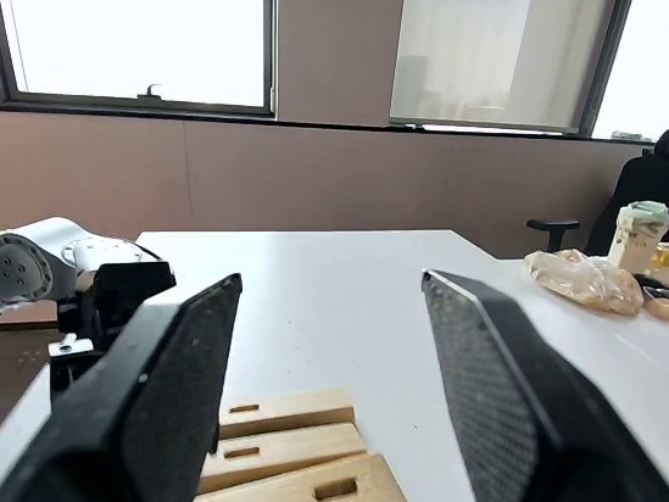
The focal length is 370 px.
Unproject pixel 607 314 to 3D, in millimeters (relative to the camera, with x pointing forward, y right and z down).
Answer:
(592, 448, 105)

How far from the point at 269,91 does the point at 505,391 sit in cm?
147.6

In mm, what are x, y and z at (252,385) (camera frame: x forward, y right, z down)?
(415, -91, 151)

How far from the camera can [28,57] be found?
1.242 m

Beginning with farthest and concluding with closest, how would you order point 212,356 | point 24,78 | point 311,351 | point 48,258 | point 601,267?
point 24,78
point 601,267
point 311,351
point 48,258
point 212,356

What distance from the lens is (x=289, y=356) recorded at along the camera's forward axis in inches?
18.20

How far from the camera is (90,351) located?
242 millimetres

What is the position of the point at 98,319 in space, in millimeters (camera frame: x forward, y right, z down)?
(240, -150, 44)

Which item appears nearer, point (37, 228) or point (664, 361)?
point (37, 228)

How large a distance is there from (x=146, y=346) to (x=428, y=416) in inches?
15.03

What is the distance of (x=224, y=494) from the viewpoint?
277 millimetres

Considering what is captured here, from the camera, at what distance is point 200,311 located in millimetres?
79

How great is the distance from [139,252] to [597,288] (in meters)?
0.674

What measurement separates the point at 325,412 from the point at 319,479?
78 millimetres

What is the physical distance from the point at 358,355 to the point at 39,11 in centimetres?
150.4

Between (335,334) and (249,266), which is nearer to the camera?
(335,334)

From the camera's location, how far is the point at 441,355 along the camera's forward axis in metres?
0.094

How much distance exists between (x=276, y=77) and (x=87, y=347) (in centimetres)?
122.0

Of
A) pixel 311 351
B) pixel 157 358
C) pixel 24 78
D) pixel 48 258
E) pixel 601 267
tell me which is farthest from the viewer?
pixel 24 78

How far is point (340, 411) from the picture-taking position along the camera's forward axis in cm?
36.8

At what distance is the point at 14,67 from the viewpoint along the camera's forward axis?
48.49 inches

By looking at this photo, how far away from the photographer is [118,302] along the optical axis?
238 mm

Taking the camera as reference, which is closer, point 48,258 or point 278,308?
point 48,258
